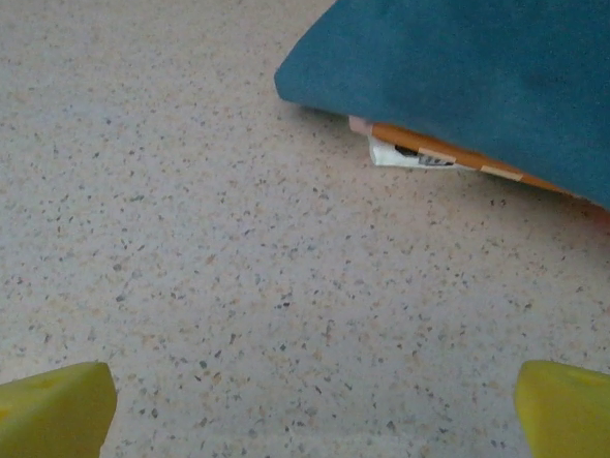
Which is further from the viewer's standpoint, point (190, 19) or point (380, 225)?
point (190, 19)

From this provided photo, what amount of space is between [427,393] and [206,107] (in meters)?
0.22

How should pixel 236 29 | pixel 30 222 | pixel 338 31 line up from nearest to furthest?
pixel 30 222
pixel 338 31
pixel 236 29

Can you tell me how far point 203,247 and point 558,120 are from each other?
0.17 metres

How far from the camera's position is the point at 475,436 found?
0.15 metres

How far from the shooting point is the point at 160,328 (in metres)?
0.17

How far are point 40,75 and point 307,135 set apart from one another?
199 millimetres

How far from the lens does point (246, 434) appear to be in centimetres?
14.7

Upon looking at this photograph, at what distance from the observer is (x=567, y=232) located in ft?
0.70

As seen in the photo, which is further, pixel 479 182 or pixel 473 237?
pixel 479 182

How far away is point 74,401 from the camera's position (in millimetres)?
80

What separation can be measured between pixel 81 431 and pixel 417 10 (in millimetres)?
226

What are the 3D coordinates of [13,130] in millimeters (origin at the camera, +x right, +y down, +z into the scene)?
(-180, -61, 249)

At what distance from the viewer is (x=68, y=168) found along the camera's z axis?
0.23 m

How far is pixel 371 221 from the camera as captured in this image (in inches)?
8.40

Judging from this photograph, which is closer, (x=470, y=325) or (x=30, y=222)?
(x=470, y=325)

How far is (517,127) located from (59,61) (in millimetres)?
313

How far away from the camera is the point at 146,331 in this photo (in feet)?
0.56

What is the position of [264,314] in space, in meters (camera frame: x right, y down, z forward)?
(-0.018, 0.038, 0.178)

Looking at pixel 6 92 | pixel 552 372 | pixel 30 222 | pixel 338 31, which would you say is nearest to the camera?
pixel 552 372

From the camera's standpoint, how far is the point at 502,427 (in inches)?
5.96

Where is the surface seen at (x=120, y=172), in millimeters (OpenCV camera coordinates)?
(-105, -32, 230)

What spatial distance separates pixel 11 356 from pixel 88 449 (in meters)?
0.11
